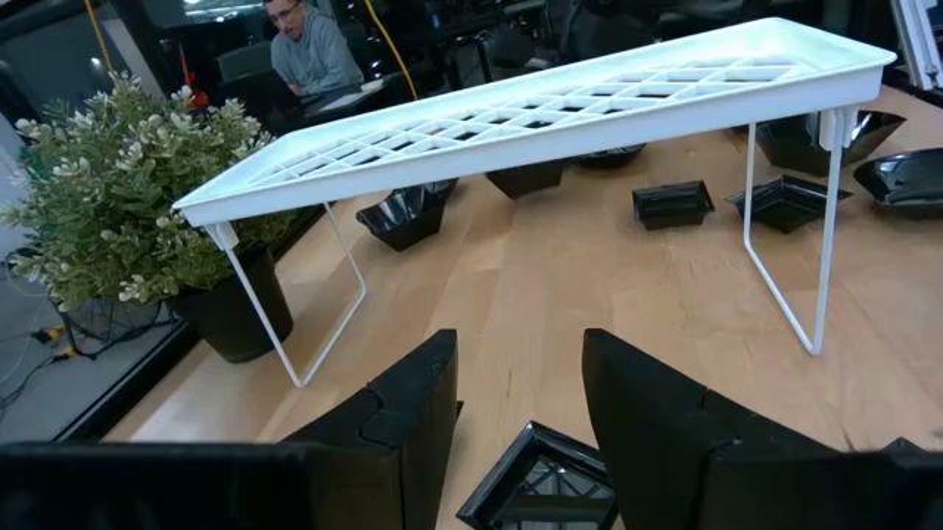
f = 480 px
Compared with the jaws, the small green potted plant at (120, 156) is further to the left in the image.
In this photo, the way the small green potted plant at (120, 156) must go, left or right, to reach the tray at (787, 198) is right.
